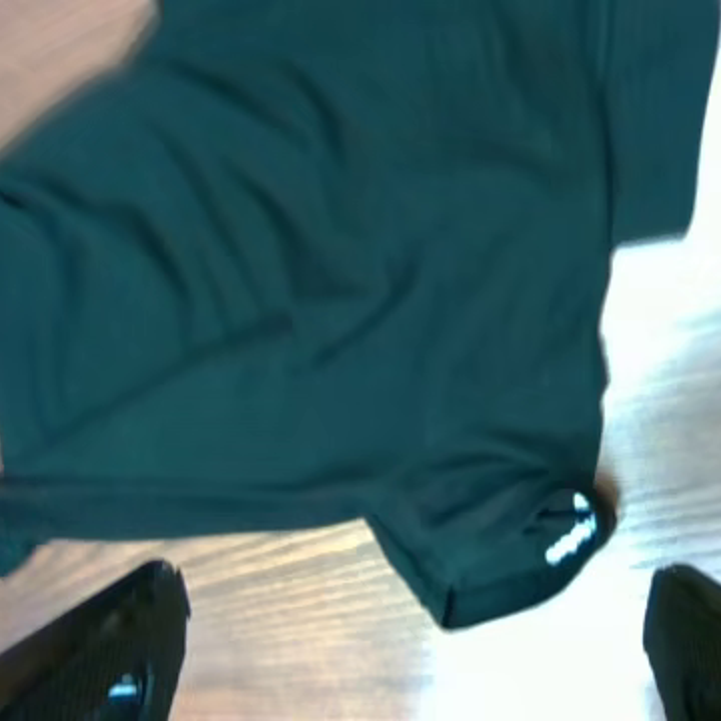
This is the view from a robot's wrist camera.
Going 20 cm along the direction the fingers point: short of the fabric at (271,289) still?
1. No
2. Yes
2
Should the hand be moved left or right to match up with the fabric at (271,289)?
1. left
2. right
1
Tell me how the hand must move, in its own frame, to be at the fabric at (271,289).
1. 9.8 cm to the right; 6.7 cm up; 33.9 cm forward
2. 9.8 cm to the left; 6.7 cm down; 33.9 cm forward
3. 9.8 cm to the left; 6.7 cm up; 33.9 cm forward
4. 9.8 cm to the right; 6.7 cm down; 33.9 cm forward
2
